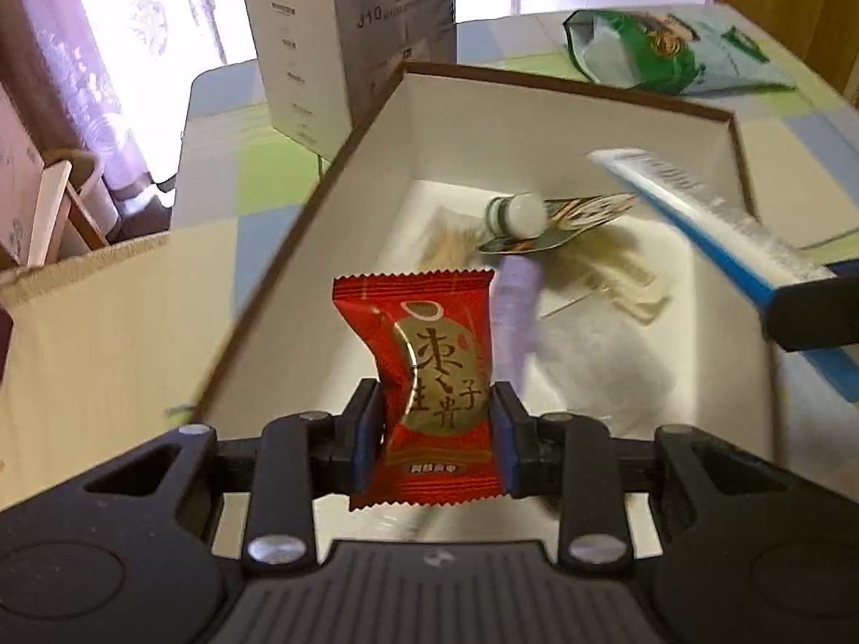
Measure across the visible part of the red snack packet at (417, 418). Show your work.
Real size: about 6.3 cm
Opposite edges: (412, 275), (421, 503)
Size in the image = sqrt((421 - 412)^2 + (503 - 275)^2) = 228 px
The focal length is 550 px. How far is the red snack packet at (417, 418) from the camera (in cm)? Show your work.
Depth = focal length * real size / size in the image = 550 * 6.3 / 228 = 15.2 cm
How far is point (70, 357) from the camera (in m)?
0.67
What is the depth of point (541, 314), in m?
0.37
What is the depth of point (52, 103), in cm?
129.1
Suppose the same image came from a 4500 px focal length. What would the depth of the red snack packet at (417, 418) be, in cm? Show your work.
Depth = focal length * real size / size in the image = 4500 * 6.3 / 228 = 124.3 cm
